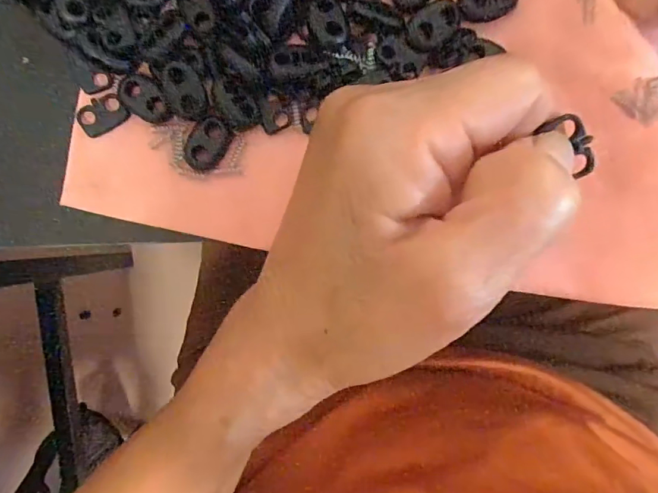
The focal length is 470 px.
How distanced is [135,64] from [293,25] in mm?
60

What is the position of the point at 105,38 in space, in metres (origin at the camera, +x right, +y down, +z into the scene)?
(-0.082, -0.076, 0.167)

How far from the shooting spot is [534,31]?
0.179 metres

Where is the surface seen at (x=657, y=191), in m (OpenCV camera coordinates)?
(0.120, -0.020, 0.185)

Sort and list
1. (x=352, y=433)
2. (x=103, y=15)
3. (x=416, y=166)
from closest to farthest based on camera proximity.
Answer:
1. (x=416, y=166)
2. (x=103, y=15)
3. (x=352, y=433)

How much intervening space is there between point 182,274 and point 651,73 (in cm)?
22.9

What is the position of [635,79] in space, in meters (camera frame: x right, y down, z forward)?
(0.111, -0.061, 0.183)

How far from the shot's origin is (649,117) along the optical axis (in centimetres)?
18.4

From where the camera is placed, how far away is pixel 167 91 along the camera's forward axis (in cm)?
17.1

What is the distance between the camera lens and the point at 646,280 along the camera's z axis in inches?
7.32

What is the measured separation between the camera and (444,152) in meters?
0.111

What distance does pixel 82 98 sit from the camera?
0.170 m

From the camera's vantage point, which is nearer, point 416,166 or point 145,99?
point 416,166

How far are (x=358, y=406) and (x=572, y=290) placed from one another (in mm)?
140

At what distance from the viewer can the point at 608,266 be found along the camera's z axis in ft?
0.608

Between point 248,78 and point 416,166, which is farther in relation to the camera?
point 248,78

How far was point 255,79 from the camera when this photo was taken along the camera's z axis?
0.174 meters

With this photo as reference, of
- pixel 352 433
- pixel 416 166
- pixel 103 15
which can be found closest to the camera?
pixel 416 166

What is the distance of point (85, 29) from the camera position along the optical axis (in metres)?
0.166

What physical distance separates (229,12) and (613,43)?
14.1cm

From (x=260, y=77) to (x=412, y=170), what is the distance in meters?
0.090

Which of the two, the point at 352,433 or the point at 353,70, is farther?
the point at 352,433
